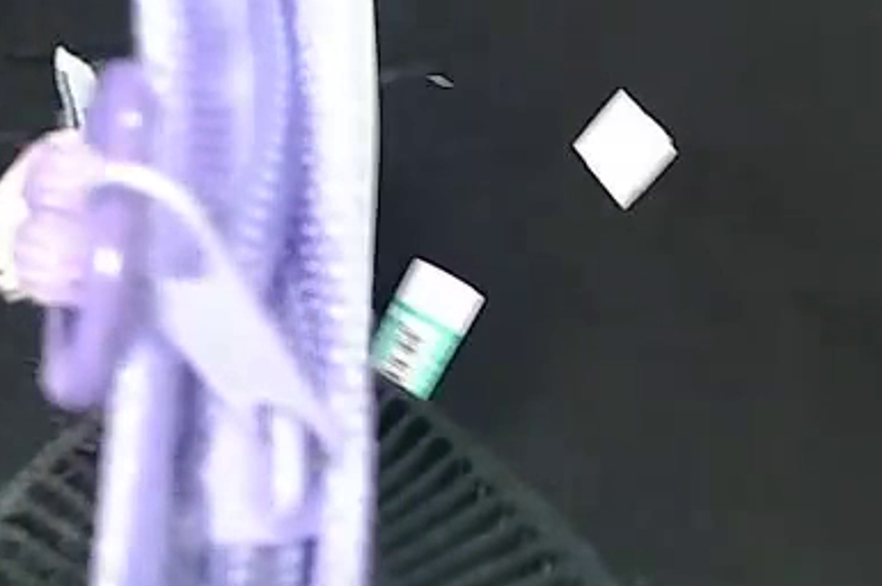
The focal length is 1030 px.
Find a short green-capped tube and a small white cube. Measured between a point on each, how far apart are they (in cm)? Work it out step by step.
Short green-capped tube: pixel (422, 326), depth: about 28.9 cm
Small white cube: pixel (621, 147), depth: about 31.1 cm
Gap in the image plane: about 8.1 cm
Depth gap = 31.1 - 28.9 = 2.2 cm
Total distance = sqrt(gap in the image plane^2 + depth gap^2) = sqrt(8.1^2 + 2.2^2) = 8.4 cm
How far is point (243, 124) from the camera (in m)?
0.097
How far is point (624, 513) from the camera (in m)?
0.317
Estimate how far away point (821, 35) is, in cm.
31.8
